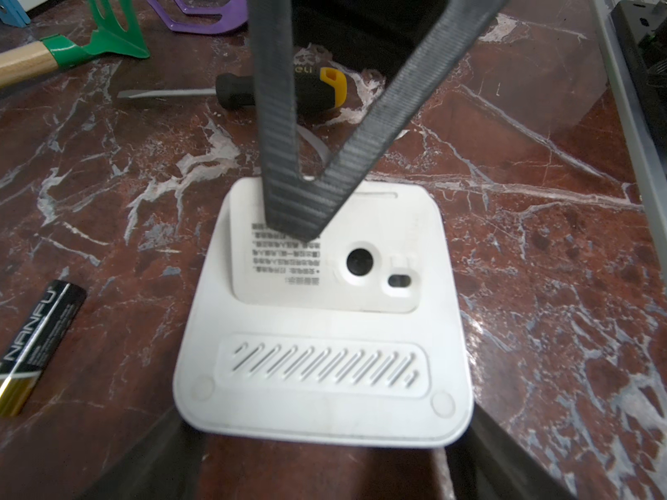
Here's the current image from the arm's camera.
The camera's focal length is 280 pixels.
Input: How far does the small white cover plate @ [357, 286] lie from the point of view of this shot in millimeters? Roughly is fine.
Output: 84 mm
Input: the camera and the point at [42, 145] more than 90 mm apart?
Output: yes
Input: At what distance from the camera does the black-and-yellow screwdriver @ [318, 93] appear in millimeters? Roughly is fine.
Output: 181 mm
